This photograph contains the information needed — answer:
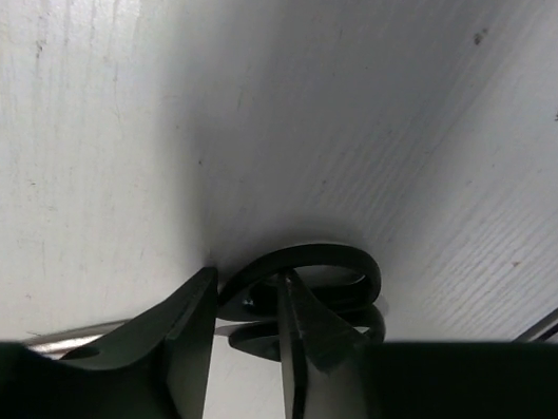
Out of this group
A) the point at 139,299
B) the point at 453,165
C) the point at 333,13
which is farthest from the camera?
the point at 139,299

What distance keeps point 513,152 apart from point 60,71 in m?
0.121

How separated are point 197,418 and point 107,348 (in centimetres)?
5.0

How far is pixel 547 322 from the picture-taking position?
0.178 m

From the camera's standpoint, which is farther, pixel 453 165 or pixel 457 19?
pixel 453 165

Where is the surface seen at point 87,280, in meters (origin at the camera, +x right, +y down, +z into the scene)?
(-0.069, 0.026, 0.145)

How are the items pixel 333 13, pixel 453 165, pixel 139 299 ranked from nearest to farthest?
pixel 333 13 < pixel 453 165 < pixel 139 299

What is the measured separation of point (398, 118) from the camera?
11.1 centimetres

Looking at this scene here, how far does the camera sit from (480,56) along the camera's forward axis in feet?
0.333

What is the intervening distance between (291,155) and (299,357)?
0.202ft

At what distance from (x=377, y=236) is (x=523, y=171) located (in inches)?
1.83

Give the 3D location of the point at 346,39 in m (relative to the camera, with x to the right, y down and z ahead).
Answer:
(0.015, -0.039, 0.097)

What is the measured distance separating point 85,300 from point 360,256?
0.338 ft

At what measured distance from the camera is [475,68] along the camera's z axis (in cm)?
10.3

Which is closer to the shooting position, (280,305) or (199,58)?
(199,58)

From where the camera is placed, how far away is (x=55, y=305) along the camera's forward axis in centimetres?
15.4

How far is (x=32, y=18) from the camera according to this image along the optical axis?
8.9 centimetres

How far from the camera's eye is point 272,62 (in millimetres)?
99

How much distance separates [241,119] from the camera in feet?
0.355

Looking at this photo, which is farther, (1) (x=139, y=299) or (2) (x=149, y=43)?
(1) (x=139, y=299)

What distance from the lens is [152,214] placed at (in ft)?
0.417

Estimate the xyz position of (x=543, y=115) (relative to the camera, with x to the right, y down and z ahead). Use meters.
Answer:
(0.070, -0.025, 0.113)

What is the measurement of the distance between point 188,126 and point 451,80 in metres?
0.067
